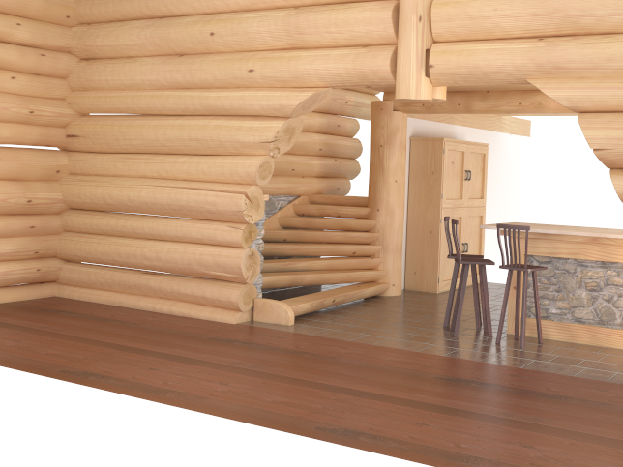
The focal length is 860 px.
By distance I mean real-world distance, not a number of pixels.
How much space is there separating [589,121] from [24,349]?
575cm

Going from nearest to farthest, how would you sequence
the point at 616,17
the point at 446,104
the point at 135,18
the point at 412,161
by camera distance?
the point at 616,17, the point at 135,18, the point at 446,104, the point at 412,161

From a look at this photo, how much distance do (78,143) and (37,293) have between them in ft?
6.75

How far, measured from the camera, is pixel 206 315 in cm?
1033

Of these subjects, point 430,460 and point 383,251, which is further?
point 383,251

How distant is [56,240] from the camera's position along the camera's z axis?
38.5 ft

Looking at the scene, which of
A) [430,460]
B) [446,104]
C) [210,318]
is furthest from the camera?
[446,104]

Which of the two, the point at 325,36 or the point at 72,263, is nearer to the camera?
the point at 325,36

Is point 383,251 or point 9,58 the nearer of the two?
point 9,58

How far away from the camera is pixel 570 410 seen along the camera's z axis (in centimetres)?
679

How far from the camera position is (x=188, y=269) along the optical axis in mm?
10519

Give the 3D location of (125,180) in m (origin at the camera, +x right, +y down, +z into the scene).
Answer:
(-2.39, -0.69, 11.12)

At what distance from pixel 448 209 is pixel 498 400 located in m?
6.60

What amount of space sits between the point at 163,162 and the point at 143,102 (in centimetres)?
81

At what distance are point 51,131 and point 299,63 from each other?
394 centimetres

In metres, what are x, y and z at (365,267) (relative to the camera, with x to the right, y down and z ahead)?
(0.79, 0.50, 12.65)

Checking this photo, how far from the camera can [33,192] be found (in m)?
11.3

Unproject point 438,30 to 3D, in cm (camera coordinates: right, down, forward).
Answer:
(129, -207, 859)

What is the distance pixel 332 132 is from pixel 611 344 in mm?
6101

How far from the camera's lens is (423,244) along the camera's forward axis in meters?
13.4

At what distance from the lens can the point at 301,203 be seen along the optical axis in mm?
13303

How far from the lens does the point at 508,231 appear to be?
9.22m

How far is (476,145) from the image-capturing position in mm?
14122
